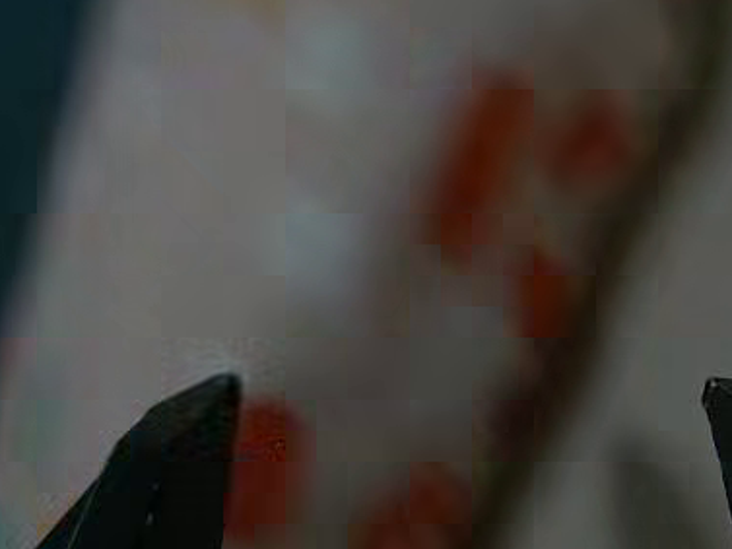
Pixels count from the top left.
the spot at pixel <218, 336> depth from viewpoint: 15 cm.
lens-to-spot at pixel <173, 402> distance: 10 cm.
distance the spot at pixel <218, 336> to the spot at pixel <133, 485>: 7 cm.
